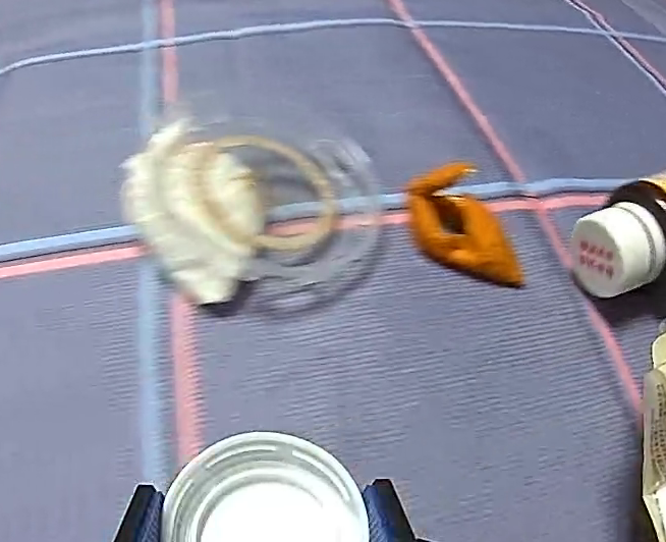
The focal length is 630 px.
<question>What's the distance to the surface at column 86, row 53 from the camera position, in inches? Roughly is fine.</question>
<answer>13 inches</answer>
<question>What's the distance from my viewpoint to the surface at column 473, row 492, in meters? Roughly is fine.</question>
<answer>0.17 meters</answer>
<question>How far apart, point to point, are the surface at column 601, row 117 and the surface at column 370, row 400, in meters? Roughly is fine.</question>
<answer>0.23 meters</answer>
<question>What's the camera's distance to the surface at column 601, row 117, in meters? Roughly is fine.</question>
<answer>0.32 meters</answer>
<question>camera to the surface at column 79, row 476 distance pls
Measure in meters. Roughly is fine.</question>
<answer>0.17 meters</answer>
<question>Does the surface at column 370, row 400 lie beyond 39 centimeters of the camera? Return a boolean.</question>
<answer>False</answer>
